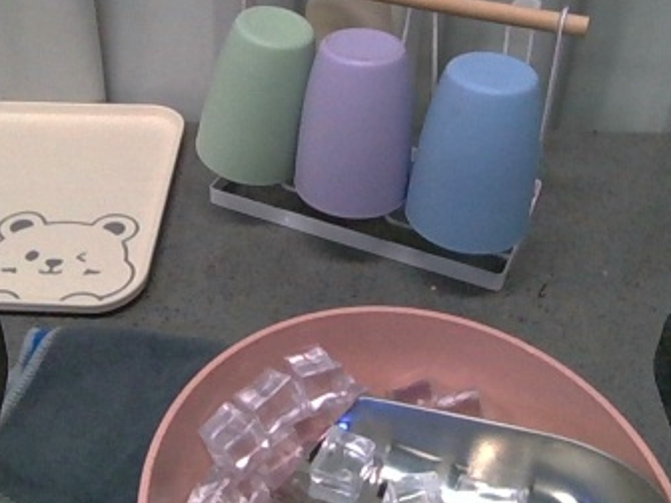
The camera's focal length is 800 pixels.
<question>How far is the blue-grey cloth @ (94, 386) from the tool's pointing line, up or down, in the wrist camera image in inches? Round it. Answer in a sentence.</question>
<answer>In the wrist camera image, the vertical offset of the blue-grey cloth from the gripper's pointing line is 10in down.</answer>
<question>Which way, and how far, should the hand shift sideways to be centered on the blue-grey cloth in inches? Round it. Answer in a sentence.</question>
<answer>Centering the tool tip on the blue-grey cloth calls for a sideways translation of 4in left.</answer>
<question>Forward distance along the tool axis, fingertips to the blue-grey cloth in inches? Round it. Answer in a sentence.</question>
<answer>Projected onto the approach axis, the distance from the fingertips to the blue-grey cloth comes to 10in.</answer>
